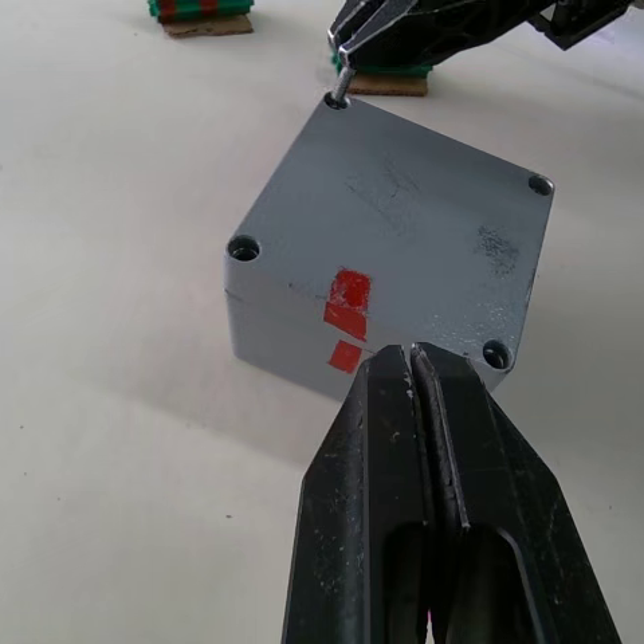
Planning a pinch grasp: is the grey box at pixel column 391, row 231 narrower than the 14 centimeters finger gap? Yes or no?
yes
